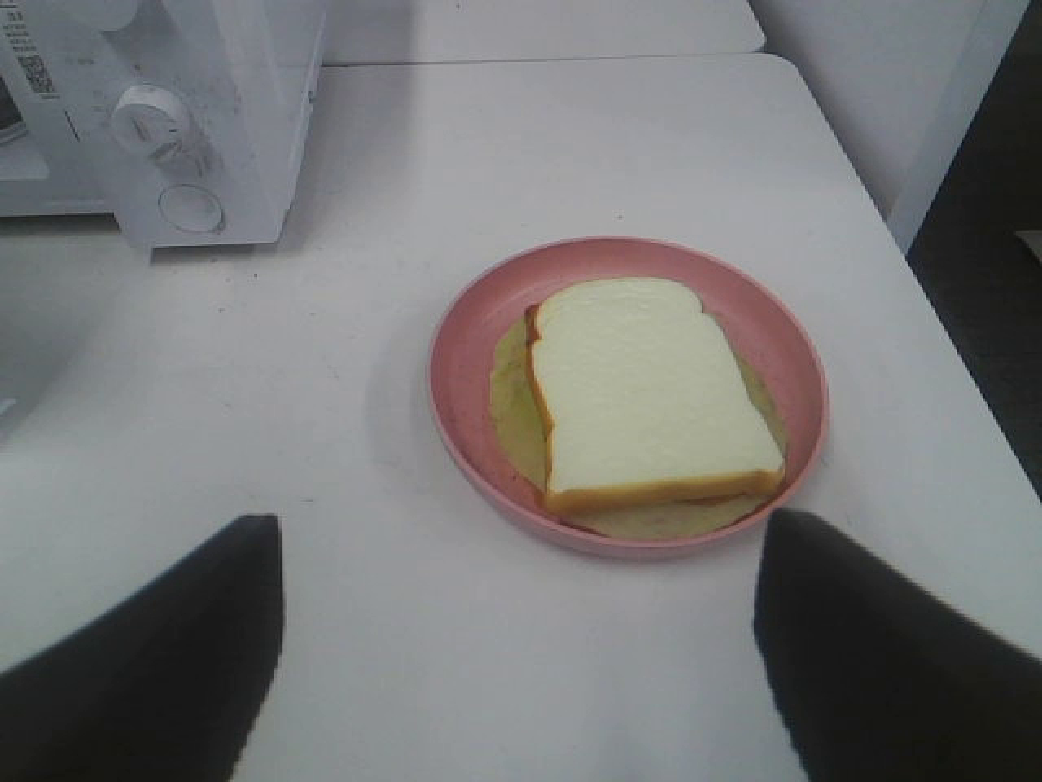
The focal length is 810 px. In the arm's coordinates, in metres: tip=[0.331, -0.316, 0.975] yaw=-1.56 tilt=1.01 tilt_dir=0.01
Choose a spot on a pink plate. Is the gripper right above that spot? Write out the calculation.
Pink plate: at (468, 303)
Going straight down, the gripper lands: below the picture
Error right in the picture ≈ -0.022 m
Error up in the picture ≈ 0.255 m
Picture right, in the arm's axes = (cos(yaw), sin(yaw)) = (cos(-1.56), sin(-1.56)) = (0.011, -1.000)
Picture up, in the arm's axes = (-sin(yaw), cos(yaw)) = (1.000, 0.011)
Move = error right × picture right + error up × picture up = -0.022 × (0.011, -1.000) + 0.255 × (1.000, 0.011) = (0.255, 0.025) m
Goal = tip + move = (0.331, -0.316) + (0.255, 0.025) = (0.586, -0.291) m
Distance to move = √(0.255² + 0.025²) = 0.256 m
Lined up (within 0.02 m)? 0.256 ≥ 0.02, so no
